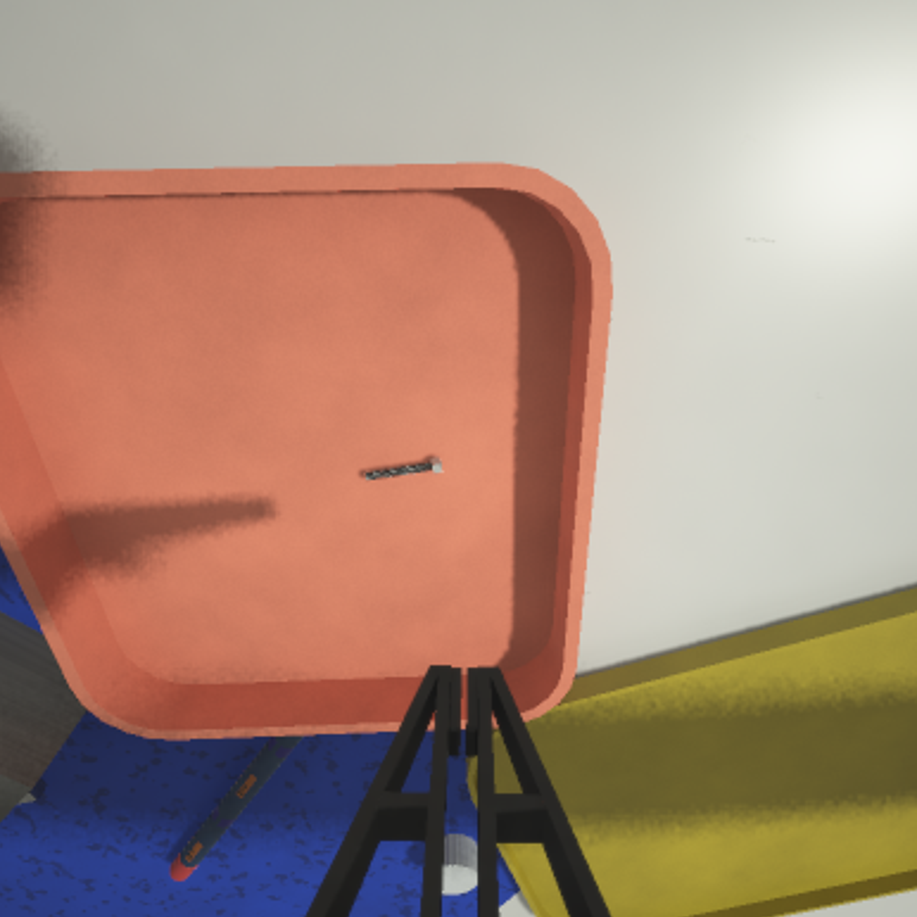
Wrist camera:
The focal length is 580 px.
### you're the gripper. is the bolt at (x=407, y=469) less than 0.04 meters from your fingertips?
no

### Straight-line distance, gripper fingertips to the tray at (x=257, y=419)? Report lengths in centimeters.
10.7

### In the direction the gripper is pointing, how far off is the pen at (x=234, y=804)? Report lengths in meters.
0.078

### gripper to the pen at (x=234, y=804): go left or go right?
left

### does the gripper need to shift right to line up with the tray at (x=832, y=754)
yes

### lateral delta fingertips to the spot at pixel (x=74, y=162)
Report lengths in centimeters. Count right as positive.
-9.7

